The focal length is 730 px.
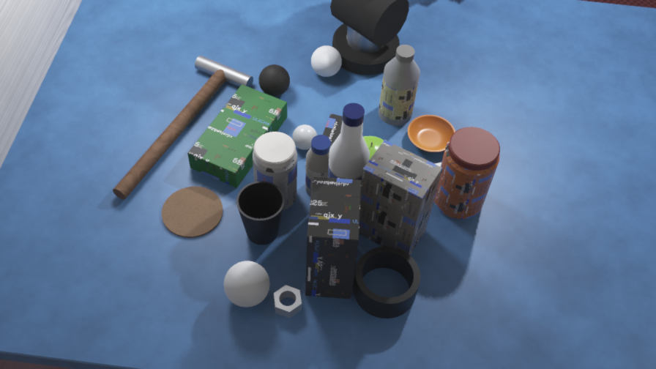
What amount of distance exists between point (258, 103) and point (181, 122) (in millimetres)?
136

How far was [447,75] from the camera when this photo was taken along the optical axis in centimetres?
137.3

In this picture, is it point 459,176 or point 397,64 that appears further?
point 397,64

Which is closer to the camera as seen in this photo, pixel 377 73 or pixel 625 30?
pixel 377 73

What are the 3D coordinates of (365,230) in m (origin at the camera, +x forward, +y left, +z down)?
(1.136, -0.059, 0.073)

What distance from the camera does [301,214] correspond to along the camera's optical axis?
1174 mm

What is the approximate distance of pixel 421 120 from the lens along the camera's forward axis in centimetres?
128.4

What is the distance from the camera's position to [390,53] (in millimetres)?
1352

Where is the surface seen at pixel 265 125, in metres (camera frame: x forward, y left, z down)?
(1.228, 0.106, -0.100)

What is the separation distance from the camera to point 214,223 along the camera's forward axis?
115.2 centimetres

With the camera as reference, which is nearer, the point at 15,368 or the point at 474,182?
the point at 474,182

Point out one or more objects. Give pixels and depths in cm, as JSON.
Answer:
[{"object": "box", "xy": [332, 236], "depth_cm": 95.3}, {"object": "ball", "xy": [247, 284], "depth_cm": 102.4}, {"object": "jar", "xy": [466, 172], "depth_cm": 107.9}]

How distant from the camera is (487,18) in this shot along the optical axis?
4.836 ft

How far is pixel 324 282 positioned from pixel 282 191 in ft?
0.54

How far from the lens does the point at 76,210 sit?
3.809 ft

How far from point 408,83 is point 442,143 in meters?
0.13

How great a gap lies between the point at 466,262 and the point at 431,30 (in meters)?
0.53

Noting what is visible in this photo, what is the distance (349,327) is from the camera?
3.474 ft
